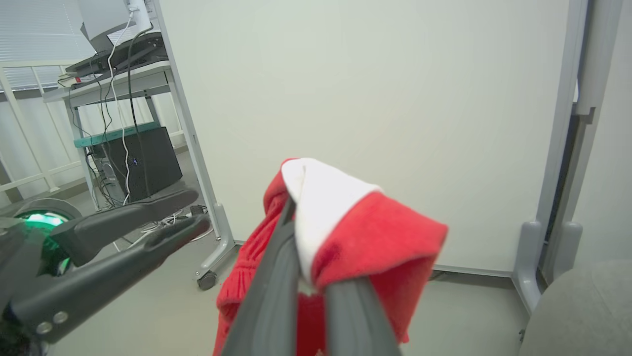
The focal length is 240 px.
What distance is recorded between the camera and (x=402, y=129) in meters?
0.595

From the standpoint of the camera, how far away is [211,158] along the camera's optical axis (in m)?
0.854

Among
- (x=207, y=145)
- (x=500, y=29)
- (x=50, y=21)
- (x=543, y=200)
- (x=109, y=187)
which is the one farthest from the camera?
(x=50, y=21)

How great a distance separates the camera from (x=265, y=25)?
2.006 feet

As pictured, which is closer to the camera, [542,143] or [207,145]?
[542,143]

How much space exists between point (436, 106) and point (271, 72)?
424 millimetres

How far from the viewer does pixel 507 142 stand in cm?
52.5

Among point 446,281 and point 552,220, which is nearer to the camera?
point 552,220

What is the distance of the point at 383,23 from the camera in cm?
52.1

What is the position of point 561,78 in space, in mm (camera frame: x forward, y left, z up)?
(448, -487, 191)

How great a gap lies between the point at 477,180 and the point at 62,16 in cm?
365.4

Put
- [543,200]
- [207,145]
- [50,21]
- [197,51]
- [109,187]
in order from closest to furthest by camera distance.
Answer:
[543,200]
[197,51]
[207,145]
[109,187]
[50,21]

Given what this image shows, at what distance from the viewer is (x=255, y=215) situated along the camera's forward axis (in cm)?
88.7

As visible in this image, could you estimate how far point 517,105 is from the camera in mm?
492

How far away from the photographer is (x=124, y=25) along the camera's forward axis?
0.883 metres

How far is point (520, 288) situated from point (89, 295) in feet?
2.742

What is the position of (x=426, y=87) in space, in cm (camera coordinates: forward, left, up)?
(54.0, -25.3, 19.9)

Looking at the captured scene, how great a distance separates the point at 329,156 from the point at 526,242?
546mm

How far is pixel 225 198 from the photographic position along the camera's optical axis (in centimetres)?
91.0

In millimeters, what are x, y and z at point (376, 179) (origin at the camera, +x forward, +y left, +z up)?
(667, -174, -10)

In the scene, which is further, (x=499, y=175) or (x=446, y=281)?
(x=446, y=281)

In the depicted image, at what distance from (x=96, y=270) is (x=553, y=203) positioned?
796 mm

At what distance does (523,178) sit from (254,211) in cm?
78.8
